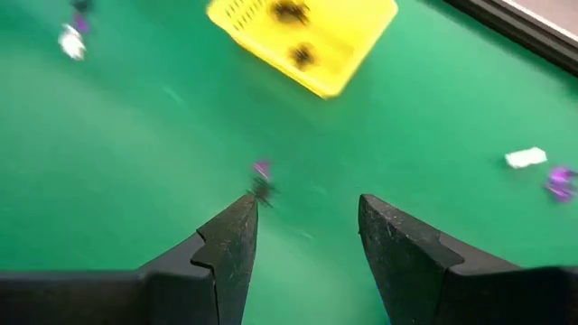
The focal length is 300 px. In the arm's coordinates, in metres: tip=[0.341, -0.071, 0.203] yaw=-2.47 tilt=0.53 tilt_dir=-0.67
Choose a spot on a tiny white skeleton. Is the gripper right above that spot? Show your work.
Tiny white skeleton: at (70, 37)
Spot straight below the gripper: (323, 209)
Error right in the image ≈ -0.306 m
Error up in the image ≈ 0.209 m
Image right, in the arm's axes = (cos(yaw), sin(yaw)) = (cos(-2.47), sin(-2.47)) = (-0.783, -0.622)
Image up, in the arm's axes = (-sin(yaw), cos(yaw)) = (0.622, -0.783)
Move = error right × image right + error up × image up = -0.306 × (-0.783, -0.622) + 0.209 × (0.622, -0.783) = (0.370, 0.027) m
New position = tip + move = (0.341, -0.071) + (0.370, 0.027) = (0.711, -0.044) m
Distance to move = √(0.370² + 0.027²) = 0.371 m
Lined up (within 0.02 m)? 0.371 ≥ 0.02, so no
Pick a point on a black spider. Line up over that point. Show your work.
Black spider: at (302, 55)
Spot straight below the gripper: (323, 209)
Error right in the image ≈ -0.022 m
Error up in the image ≈ 0.170 m
Image right, in the arm's axes = (cos(yaw), sin(yaw)) = (cos(-2.47), sin(-2.47)) = (-0.783, -0.622)
Image up, in the arm's axes = (-sin(yaw), cos(yaw)) = (0.622, -0.783)
Move = error right × image right + error up × image up = -0.022 × (-0.783, -0.622) + 0.170 × (0.622, -0.783) = (0.123, -0.119) m
New position = tip + move = (0.341, -0.071) + (0.123, -0.119) = (0.464, -0.190) m
Distance to move = √(0.123² + (-0.119)²) = 0.171 m
Already lined up (within 0.02 m)? 0.171 ≥ 0.02, so no
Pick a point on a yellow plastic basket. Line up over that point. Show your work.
Yellow plastic basket: at (341, 28)
Spot straight below the gripper: (323, 209)
Error right in the image ≈ 0.025 m
Error up in the image ≈ 0.203 m
Image right, in the arm's axes = (cos(yaw), sin(yaw)) = (cos(-2.47), sin(-2.47)) = (-0.783, -0.622)
Image up, in the arm's axes = (-sin(yaw), cos(yaw)) = (0.622, -0.783)
Move = error right × image right + error up × image up = 0.025 × (-0.783, -0.622) + 0.203 × (0.622, -0.783) = (0.107, -0.174) m
New position = tip + move = (0.341, -0.071) + (0.107, -0.174) = (0.448, -0.245) m
Distance to move = √(0.107² + (-0.174)²) = 0.204 m
Already lined up (within 0.02 m)? 0.204 ≥ 0.02, so no
